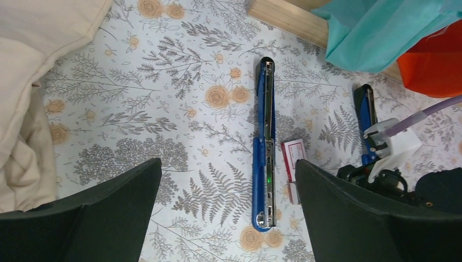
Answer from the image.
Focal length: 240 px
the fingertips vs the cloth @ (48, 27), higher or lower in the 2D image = lower
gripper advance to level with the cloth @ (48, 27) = 0.22 meters
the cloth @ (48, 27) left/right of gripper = left
